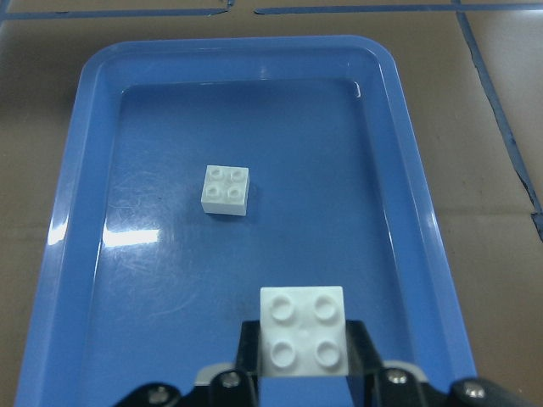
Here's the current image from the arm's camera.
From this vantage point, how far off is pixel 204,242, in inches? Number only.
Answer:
11
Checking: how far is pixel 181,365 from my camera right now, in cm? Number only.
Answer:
25
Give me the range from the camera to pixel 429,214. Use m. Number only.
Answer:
0.27
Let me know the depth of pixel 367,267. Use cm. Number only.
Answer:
28
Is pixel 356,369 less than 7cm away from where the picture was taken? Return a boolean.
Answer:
false
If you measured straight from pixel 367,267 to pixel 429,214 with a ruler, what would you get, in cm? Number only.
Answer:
6
